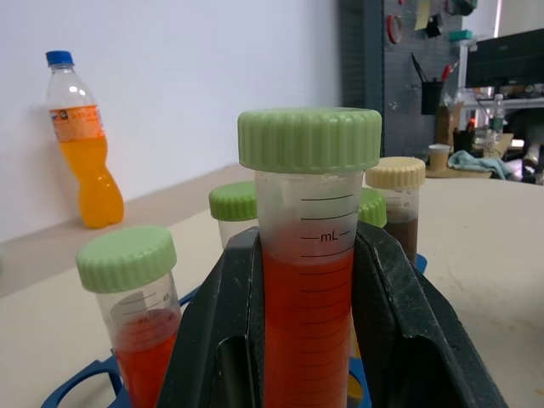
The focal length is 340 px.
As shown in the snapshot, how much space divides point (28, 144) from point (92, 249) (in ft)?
1.57

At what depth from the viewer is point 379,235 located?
3.28 inches

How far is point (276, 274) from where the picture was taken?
0.272 ft

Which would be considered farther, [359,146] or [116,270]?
[116,270]

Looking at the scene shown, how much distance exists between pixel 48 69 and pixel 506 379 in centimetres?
63.6

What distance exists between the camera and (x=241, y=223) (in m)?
0.17

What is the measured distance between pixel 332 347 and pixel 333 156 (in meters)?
0.05

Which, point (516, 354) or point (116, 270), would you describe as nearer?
point (116, 270)

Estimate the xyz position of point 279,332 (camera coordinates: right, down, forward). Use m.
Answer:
(0.002, 0.034, 0.088)

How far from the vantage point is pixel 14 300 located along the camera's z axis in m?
0.32

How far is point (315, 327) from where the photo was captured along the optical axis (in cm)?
8.5

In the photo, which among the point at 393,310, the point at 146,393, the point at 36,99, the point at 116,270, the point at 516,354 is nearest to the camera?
the point at 393,310

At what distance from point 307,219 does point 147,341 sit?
95 millimetres

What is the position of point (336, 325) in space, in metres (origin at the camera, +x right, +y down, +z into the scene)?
(0.016, 0.031, 0.086)

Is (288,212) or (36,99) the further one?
(36,99)

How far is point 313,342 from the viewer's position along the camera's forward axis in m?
0.09

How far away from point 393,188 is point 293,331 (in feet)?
0.43

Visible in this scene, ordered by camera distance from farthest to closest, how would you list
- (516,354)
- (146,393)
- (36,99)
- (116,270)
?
1. (36,99)
2. (516,354)
3. (146,393)
4. (116,270)

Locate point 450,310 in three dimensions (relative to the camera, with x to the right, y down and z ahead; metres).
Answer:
(0.033, 0.020, 0.062)

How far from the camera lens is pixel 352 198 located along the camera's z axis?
0.08 m

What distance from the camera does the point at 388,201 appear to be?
7.76 inches

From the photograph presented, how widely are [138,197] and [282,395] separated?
0.60 m

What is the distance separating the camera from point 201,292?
2.72 inches
